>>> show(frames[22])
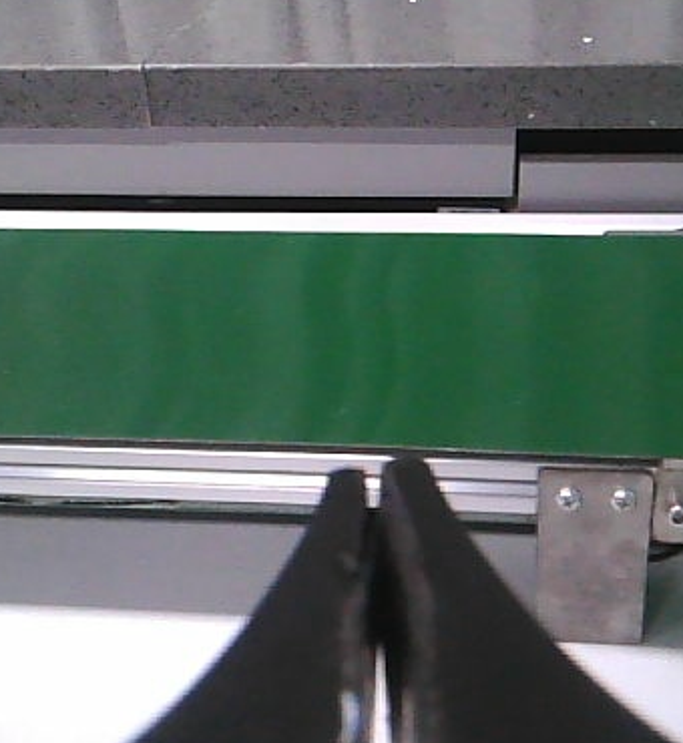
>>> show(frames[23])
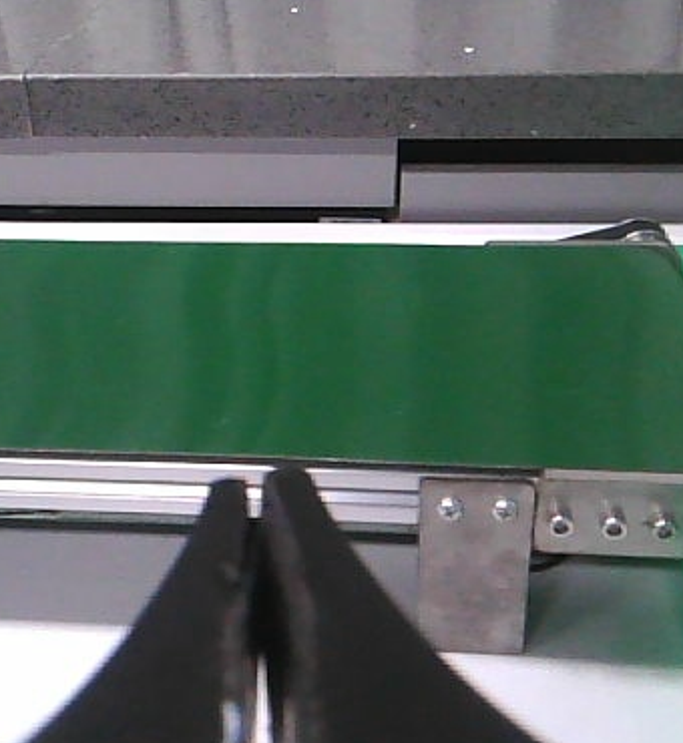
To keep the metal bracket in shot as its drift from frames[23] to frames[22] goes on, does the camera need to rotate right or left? right
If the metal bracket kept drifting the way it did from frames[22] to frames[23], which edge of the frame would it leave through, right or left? left
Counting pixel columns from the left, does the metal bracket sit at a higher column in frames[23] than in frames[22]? no
